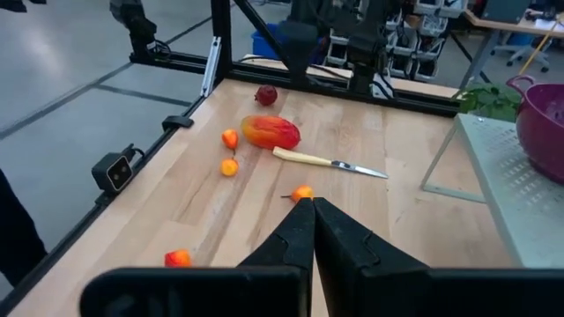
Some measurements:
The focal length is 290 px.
From the viewpoint of this photo, point (x=492, y=153) is 1 foot away.
In camera coordinates, point (x=59, y=202) has a depth of 5 feet.
The distance between the lens and point (x=500, y=77) is 10 feet.
A string stretched from point (x=181, y=44) to point (x=492, y=153) would measure 11 feet.
